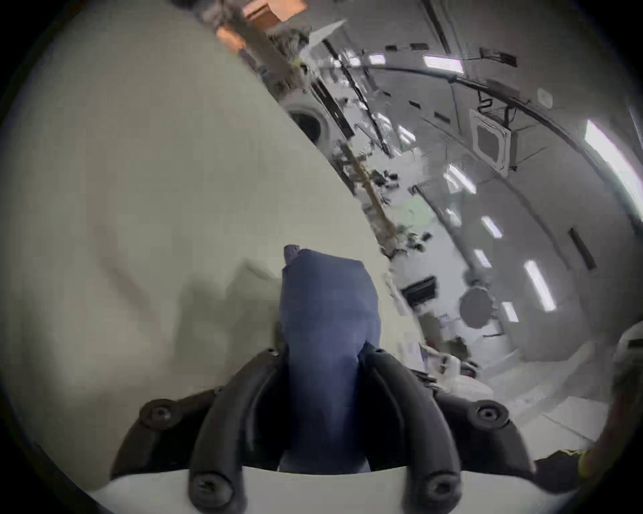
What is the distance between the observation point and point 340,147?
146.9cm

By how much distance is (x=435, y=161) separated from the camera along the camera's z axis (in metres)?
5.82

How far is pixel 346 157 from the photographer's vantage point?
159.0 cm

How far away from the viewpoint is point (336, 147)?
1455mm

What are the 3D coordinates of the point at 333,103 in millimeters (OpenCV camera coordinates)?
(86, -1155, 1120)

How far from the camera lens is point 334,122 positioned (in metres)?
1.25

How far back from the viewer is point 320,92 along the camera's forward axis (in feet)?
3.43

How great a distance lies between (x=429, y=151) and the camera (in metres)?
5.61

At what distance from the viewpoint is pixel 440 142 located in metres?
5.46

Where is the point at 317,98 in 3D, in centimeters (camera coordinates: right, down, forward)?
(-2.8, -116.2, 107.6)

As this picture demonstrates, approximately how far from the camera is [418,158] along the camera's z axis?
5.83 meters
